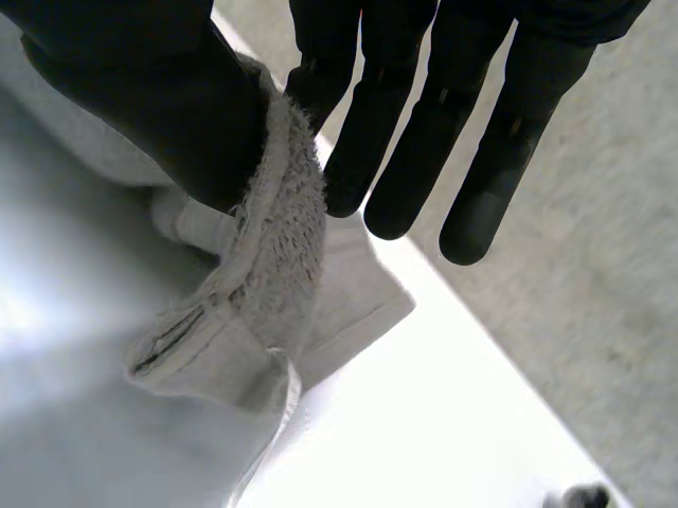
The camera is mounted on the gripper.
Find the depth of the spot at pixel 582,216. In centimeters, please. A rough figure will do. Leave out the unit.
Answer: 53
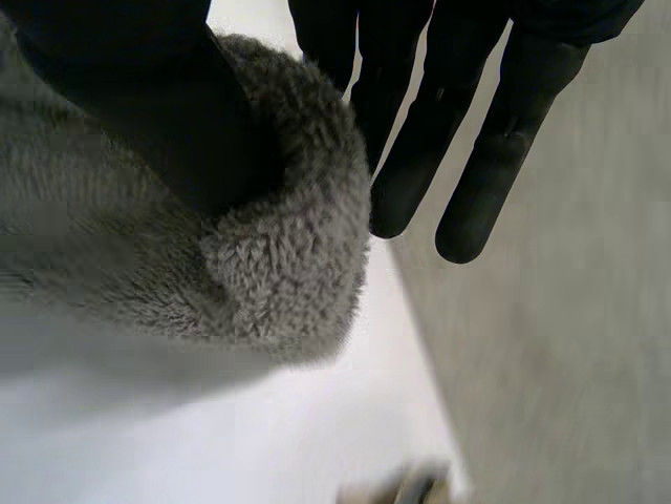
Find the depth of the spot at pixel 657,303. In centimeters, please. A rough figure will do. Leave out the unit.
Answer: 55
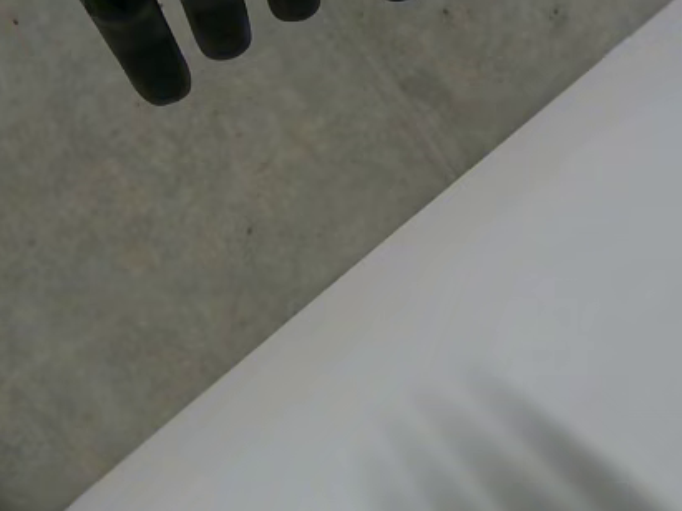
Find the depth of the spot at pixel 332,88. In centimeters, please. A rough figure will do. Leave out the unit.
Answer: 67
